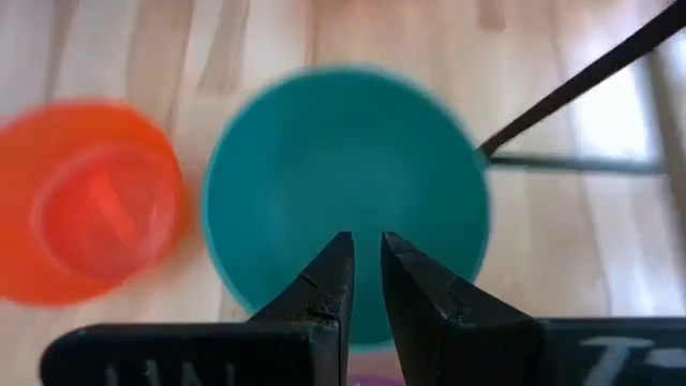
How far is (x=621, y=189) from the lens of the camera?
0.273 metres

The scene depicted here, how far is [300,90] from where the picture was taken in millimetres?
197

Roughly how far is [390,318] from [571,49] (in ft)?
1.051

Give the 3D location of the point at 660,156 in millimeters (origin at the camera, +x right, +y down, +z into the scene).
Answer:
(263, -30, 284)

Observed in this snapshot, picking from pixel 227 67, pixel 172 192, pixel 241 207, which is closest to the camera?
pixel 241 207

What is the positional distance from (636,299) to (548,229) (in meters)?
0.079

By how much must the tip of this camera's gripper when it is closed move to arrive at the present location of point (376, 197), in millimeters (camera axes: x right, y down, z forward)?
(14, -15, 134)

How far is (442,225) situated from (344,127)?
87mm

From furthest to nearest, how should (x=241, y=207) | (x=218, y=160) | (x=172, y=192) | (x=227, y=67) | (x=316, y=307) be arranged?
(x=227, y=67)
(x=172, y=192)
(x=241, y=207)
(x=218, y=160)
(x=316, y=307)

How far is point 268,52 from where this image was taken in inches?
10.53

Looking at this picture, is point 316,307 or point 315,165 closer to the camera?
point 316,307

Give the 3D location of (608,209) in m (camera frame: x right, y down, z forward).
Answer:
(0.207, 0.013, 0.268)

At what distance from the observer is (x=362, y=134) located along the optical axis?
229 mm

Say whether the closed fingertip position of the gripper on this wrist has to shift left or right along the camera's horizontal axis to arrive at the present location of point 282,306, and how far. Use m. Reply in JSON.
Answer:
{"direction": "left", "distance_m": 0.021}

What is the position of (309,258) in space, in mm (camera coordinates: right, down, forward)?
(-21, 44, 233)

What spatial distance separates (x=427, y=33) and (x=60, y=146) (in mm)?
279

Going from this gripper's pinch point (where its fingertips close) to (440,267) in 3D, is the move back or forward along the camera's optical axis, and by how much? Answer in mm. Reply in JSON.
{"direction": "back", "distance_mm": 28}

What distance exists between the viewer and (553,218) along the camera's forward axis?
26.1 cm

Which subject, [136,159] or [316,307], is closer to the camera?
[316,307]

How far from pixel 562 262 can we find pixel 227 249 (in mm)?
233

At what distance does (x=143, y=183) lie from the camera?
0.233 meters

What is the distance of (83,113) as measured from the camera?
0.211 meters

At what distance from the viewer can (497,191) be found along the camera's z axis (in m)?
0.262

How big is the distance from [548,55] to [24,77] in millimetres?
404

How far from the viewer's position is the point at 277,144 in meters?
0.217

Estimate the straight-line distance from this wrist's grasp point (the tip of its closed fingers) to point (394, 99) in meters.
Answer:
0.120

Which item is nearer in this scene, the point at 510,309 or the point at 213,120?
the point at 510,309
